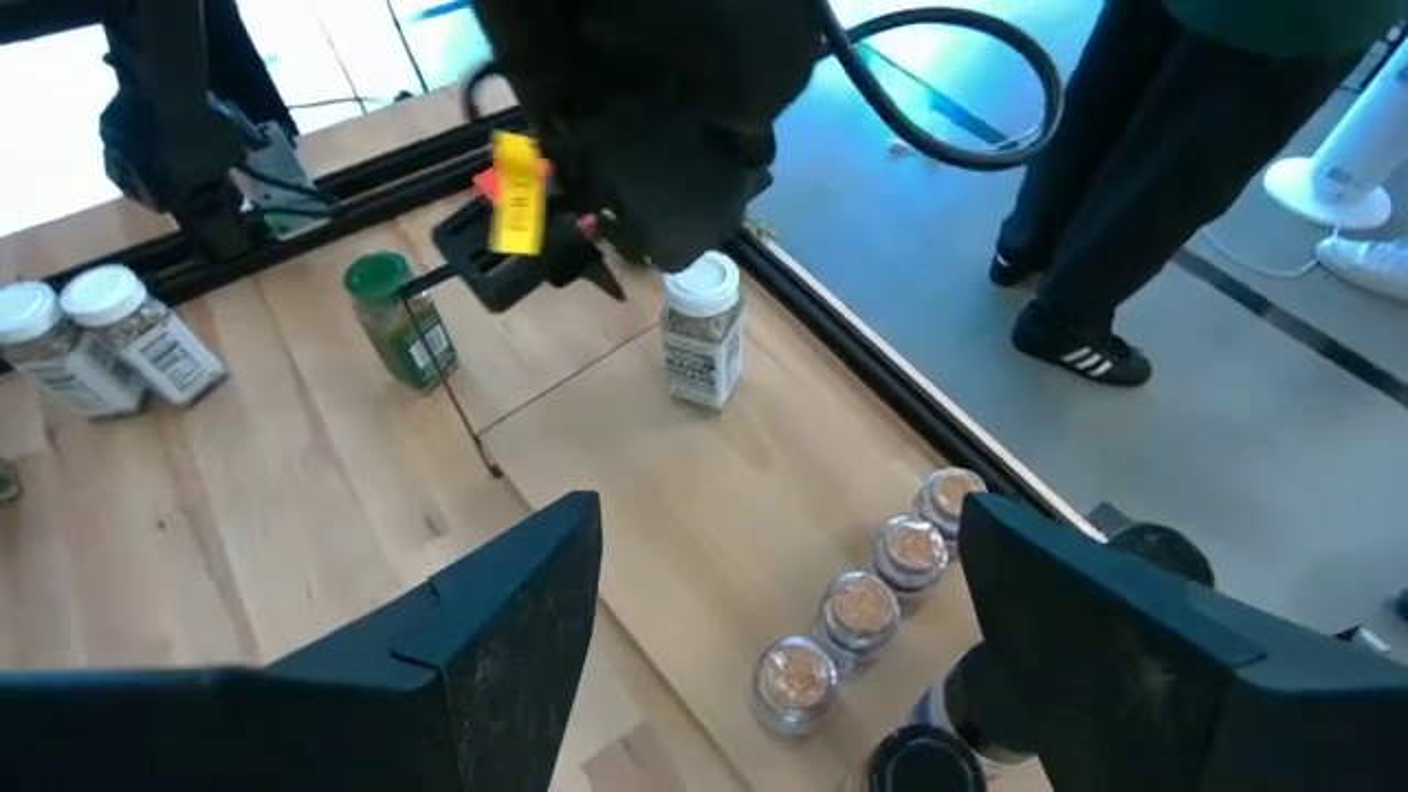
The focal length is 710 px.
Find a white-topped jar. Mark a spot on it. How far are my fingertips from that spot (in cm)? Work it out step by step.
Where the fingertips would meet: at (787, 520), depth ≈ 10.9 cm
White-topped jar: at (700, 320), depth ≈ 41.5 cm
Forward = object depth − fingertip depth = 41.5 − 10.9 = 30.6 cm
Right of the fingertips ≈ -2.1 cm
Down from the fingertips ≈ -6.5 cm
Straight-line distance = √(forward² + right² + down²) = √(30.6² + (-2.1)² + (-6.5)²) = 31.4 cm
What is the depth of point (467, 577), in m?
0.075
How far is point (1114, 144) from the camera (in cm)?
131.6
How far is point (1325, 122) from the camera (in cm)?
213.0
